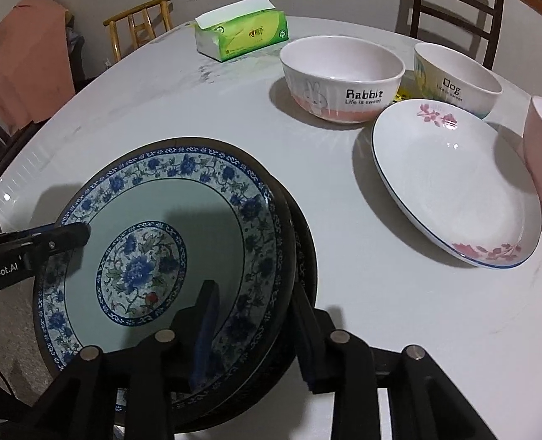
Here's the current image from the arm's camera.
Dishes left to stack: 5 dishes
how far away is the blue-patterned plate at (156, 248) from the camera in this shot 15.8 cm
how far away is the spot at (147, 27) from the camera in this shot 96.6 cm
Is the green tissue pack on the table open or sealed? The tissue pack is open, with a white tissue sticking out.
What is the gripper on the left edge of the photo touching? The gripper on the left is touching the rim of a plate with a blue floral pattern.
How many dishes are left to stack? There are 5 dishes left to stack.
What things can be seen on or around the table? There are plates, bowls, a green tissue pack, chairs and black gripper fingers in view.
